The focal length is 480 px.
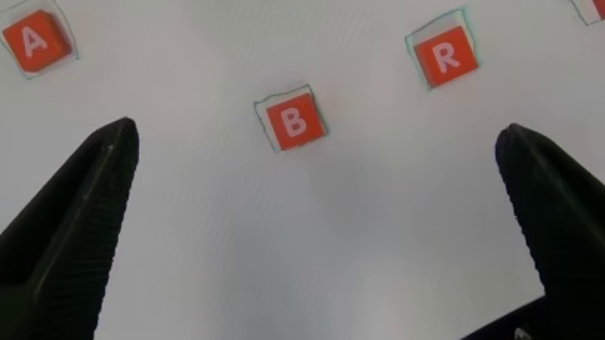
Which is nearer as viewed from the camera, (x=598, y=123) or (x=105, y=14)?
(x=105, y=14)

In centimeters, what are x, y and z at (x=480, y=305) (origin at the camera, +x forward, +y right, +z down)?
(34.4, 12.4, 9.5)

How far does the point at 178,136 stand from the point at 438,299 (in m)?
0.213

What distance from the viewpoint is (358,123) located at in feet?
1.062

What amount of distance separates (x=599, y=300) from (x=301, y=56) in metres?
0.254

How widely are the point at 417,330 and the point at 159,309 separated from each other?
0.184 metres

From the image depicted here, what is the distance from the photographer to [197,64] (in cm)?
31.4

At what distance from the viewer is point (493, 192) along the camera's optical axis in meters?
0.334

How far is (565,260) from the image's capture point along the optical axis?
0.099 metres

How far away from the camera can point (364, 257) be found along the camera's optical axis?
0.336m

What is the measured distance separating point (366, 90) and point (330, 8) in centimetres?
5.9

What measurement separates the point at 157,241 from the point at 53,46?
146 millimetres

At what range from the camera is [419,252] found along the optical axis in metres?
0.337

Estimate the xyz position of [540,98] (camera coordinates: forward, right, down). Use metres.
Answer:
(0.326, 0.159, -0.048)

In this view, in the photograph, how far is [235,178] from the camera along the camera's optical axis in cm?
32.6

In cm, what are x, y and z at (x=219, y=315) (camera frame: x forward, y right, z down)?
(33.8, -5.9, 10.3)

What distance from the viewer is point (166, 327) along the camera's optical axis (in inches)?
13.32

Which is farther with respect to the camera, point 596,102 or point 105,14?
point 596,102

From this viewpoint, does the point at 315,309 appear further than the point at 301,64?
Yes

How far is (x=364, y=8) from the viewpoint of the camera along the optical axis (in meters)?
0.313
